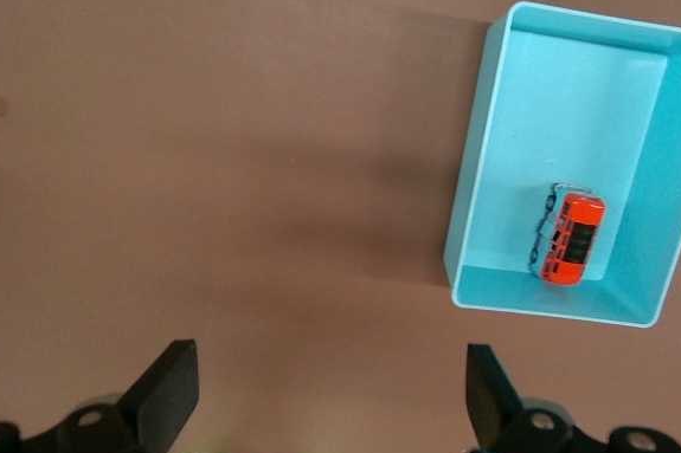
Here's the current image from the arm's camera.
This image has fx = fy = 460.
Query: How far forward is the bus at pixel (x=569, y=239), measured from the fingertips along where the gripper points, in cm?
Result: Roughly 36.8 centimeters.
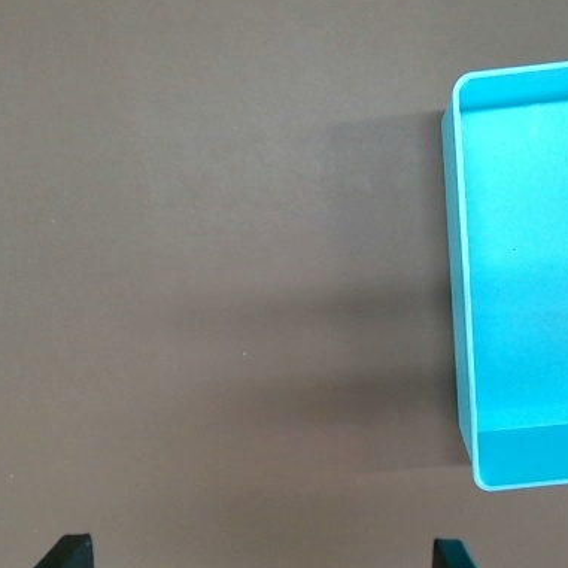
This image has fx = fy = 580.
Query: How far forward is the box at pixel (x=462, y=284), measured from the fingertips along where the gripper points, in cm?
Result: Roughly 29.0 centimeters.
